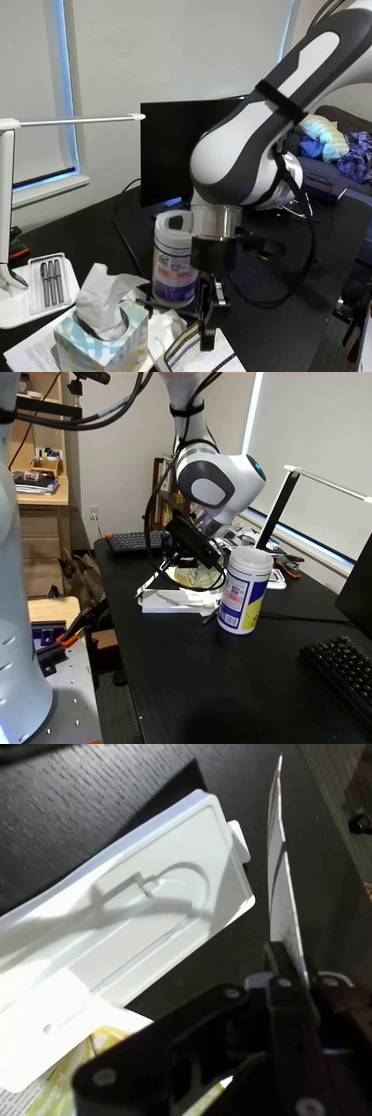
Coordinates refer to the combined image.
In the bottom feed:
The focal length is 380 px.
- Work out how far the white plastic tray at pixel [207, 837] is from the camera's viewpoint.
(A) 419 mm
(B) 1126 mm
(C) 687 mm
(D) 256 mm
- (D) 256 mm
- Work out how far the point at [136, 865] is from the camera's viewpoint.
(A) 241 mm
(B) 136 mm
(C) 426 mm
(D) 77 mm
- (A) 241 mm
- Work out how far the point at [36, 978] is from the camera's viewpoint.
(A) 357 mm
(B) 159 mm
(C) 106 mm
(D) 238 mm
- (D) 238 mm
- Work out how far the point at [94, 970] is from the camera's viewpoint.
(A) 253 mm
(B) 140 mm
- (A) 253 mm
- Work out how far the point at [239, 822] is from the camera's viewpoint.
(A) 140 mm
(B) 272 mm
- (B) 272 mm
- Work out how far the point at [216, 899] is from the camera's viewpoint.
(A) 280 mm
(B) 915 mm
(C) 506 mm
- (A) 280 mm
